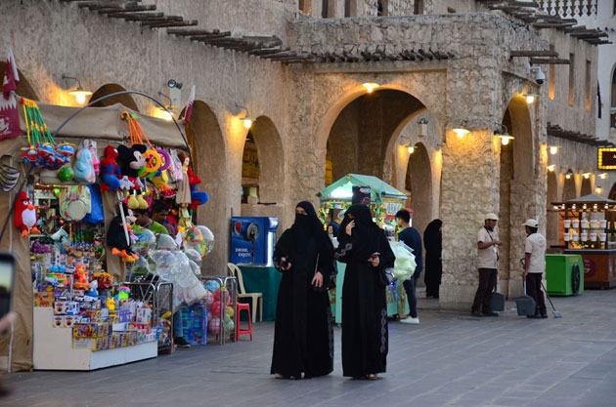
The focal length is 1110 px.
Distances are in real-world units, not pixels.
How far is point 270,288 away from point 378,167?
29.2 ft

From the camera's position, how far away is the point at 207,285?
1368 centimetres

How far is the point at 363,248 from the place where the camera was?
34.9 feet

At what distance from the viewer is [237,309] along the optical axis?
14.0 meters

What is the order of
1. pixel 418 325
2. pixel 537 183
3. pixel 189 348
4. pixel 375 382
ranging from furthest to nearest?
1. pixel 537 183
2. pixel 418 325
3. pixel 189 348
4. pixel 375 382

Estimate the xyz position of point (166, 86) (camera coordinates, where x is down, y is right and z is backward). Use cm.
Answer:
(-175, -210, -1658)

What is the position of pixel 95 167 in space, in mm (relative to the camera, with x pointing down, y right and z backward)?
(-370, -2177, -11398)

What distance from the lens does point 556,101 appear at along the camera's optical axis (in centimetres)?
3500

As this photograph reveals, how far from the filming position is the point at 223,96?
18328 millimetres

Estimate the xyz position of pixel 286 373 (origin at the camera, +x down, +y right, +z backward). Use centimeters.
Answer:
(159, -20, -1040)

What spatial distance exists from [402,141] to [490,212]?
7523 millimetres

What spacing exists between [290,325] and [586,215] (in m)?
20.2

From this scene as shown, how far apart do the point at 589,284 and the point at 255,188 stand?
1001cm

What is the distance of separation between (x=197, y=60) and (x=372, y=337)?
27.2 feet

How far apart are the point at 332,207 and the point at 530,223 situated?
324 cm

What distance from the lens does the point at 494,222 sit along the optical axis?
1870 cm

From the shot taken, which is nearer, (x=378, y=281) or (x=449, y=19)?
(x=378, y=281)

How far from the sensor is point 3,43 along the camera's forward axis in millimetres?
12844

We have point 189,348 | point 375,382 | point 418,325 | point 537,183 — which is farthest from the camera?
point 537,183

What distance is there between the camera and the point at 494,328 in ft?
54.2

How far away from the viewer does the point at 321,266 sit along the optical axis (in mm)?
10672

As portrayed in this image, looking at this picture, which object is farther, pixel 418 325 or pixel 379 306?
pixel 418 325
